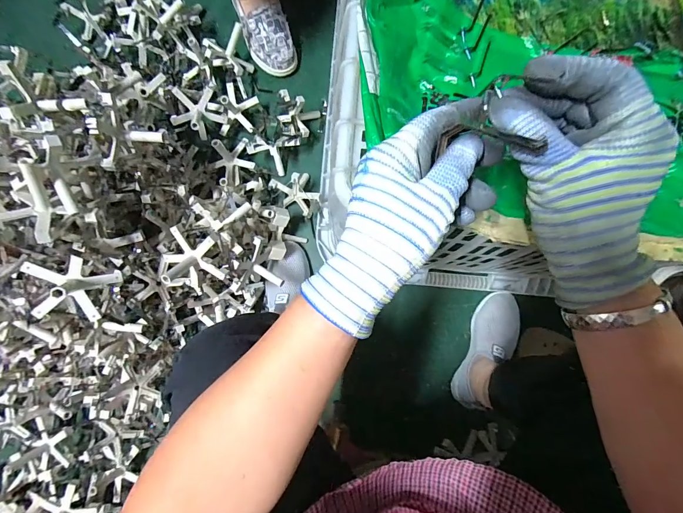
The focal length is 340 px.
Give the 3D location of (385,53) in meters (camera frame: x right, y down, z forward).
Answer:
(0.043, -0.197, 0.327)

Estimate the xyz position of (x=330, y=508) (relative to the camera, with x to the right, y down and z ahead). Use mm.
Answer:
(-10, 232, 310)

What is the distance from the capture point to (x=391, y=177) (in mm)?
195

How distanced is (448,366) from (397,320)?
0.465 feet

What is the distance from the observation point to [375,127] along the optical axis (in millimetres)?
309

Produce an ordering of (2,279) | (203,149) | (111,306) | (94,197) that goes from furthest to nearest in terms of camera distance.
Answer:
(203,149) → (111,306) → (94,197) → (2,279)

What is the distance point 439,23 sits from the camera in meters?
0.342

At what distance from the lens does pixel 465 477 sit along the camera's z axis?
1.130ft

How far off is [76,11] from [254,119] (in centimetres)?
44.9

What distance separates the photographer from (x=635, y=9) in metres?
0.346

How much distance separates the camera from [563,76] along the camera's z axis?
189mm

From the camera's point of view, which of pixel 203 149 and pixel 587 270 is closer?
pixel 587 270

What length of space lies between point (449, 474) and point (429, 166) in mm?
325

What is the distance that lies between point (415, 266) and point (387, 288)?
0.84 inches

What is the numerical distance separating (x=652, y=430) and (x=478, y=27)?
376mm

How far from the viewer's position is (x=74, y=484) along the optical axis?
61.6 centimetres

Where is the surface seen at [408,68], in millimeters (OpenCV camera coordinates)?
(68, -189, 338)

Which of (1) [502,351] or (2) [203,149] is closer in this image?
(1) [502,351]

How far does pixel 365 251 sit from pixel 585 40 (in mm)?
345

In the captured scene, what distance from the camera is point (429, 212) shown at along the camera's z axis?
193 millimetres

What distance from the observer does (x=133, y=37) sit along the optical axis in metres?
0.704

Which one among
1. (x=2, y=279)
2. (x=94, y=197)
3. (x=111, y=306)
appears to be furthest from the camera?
(x=111, y=306)

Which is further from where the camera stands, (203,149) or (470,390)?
(203,149)
